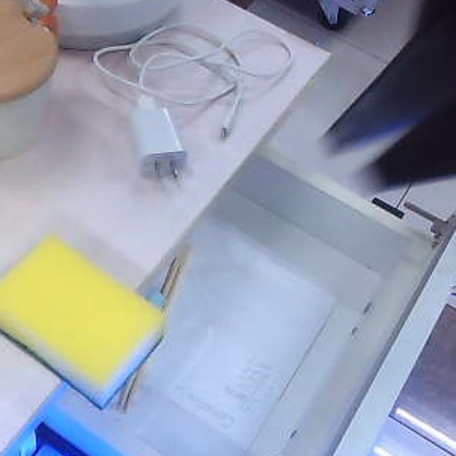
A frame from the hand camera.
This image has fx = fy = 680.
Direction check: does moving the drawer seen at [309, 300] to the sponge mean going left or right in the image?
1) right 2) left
2) left
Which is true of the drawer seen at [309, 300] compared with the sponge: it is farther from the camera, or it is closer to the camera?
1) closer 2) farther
2) farther
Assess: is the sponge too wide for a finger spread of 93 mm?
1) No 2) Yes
1) No
